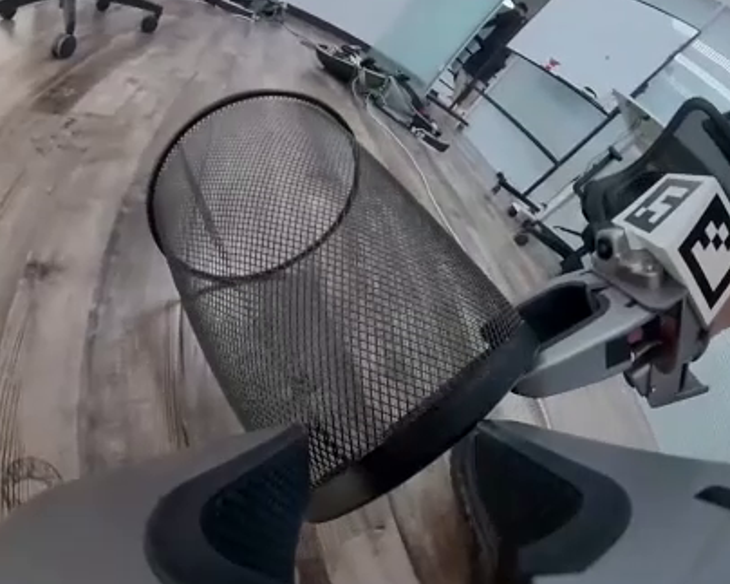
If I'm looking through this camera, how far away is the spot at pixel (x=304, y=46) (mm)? 1302
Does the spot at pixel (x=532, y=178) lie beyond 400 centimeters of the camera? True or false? false
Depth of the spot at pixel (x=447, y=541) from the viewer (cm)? 26.6
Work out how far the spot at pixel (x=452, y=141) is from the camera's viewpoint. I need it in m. 1.703
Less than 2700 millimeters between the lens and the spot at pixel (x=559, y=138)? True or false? true
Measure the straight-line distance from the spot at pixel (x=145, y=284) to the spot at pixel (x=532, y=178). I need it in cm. 227.8
